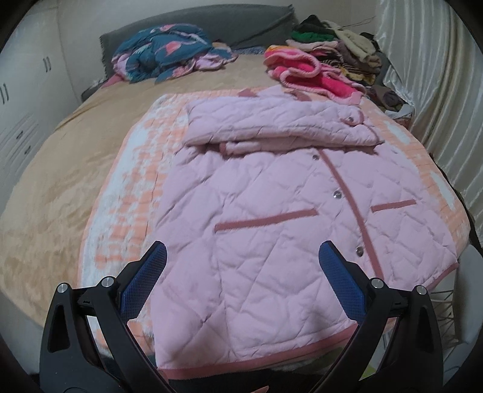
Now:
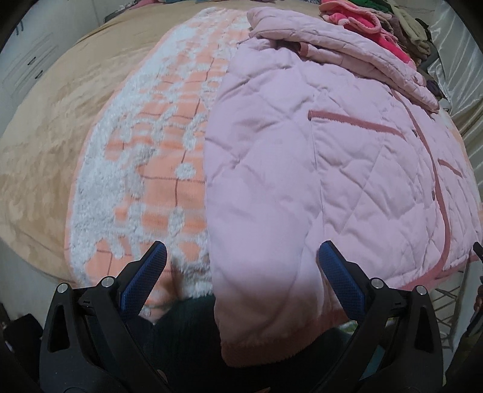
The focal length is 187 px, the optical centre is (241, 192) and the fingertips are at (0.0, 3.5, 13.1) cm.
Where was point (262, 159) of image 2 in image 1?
[178, 274]
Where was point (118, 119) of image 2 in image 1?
[99, 239]
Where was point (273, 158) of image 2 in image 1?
[185, 271]
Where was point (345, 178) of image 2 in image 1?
[238, 276]
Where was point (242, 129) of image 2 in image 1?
[169, 251]
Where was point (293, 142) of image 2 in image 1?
[200, 256]
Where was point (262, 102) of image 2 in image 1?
[182, 226]
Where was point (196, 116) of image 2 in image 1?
[146, 237]
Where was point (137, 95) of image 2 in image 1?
[108, 216]
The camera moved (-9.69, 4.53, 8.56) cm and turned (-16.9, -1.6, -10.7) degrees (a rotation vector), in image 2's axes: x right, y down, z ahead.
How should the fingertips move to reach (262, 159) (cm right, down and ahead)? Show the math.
In image 1: (178, 274)
Lens distortion: too large to triangulate
Estimated depth ≈ 13.6 cm
Right of the camera = (x - centre x) × depth / focal length = (262 - 241) × 13.6 / 187 = 1.5 cm
Down from the camera = (y - centre y) × depth / focal length = (159 - 192) × 13.6 / 187 = -2.4 cm
From the fingertips = (right, down, depth) - fingertips = (1.5, -2.4, 13.6) - (0.0, 3.5, 13.1) = (1.5, -5.9, 0.5) cm
Between the fingers? no
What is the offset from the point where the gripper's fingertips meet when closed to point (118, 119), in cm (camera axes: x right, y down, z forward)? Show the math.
In image 1: (99, 239)
Lens distortion: too large to triangulate
Estimated depth ≈ 17.6 cm
Right of the camera ≈ -14.8 cm
Down from the camera ≈ -8.7 cm
From the fingertips = (right, down, depth) - fingertips = (-14.8, -8.7, 17.6) - (0.0, 3.5, 13.1) = (-14.8, -12.2, 4.5) cm
Between the fingers? no
